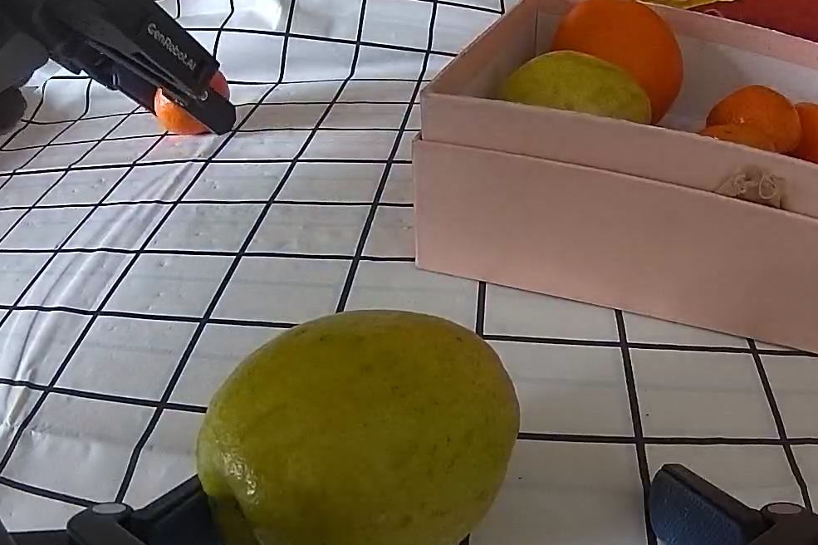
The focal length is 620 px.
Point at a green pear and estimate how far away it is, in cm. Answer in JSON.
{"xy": [358, 445], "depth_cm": 9.9}
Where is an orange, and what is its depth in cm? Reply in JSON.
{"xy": [616, 29], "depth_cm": 26.6}
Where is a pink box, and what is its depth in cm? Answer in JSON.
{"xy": [547, 201], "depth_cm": 18.9}
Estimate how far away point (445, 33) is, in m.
0.38
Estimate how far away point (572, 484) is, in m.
0.16
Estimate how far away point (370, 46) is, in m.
0.38
